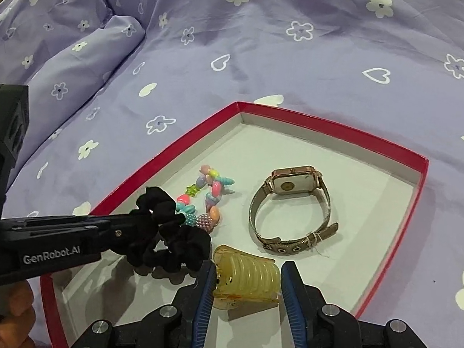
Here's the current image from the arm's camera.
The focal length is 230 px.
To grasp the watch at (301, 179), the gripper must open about 6.3 centimeters.
